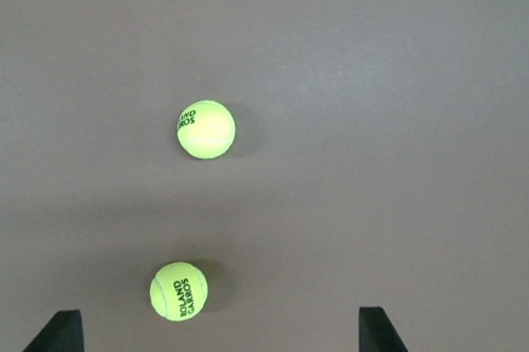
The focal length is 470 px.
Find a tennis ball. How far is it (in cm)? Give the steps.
Pixel: (178, 288)
Opposite edges: (157, 312), (199, 271)
Size in pixels = √((199 − 157)² + (312 − 271)²) = 59 px
True size ≈ 6.5 cm
Distance = focal length × true size ÷ size in pixels = 470 × 6.5 ÷ 59 = 51.8 cm
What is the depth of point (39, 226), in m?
0.593
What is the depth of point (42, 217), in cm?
59.3
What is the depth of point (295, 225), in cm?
58.6
